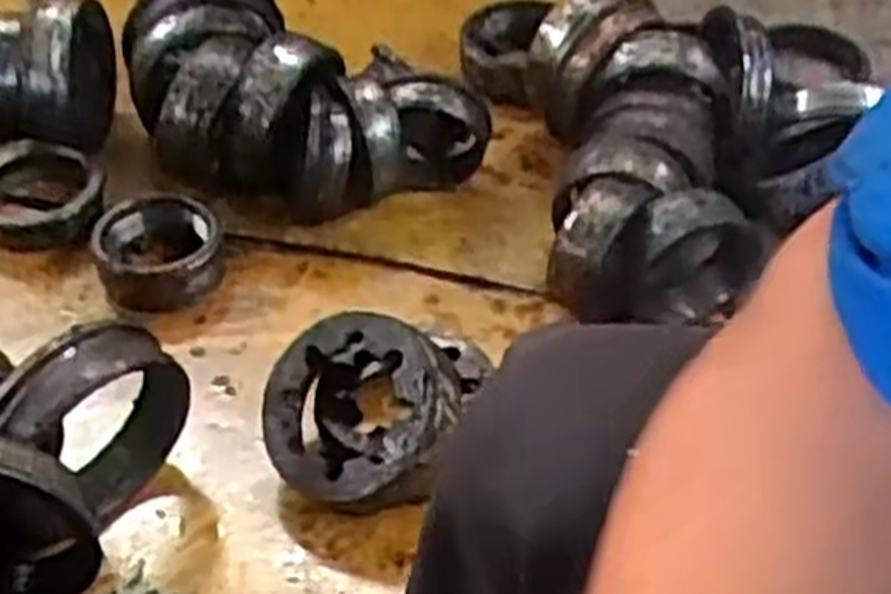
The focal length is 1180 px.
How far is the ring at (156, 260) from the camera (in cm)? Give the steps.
Endpoints: (89, 251), (224, 251)
True span ~ 14.4 cm
Span in the image = 224 - 89 = 135 px
Distance from the camera = focal length * true span / span in the image = 1180 * 14.4 / 135 = 125.9 cm
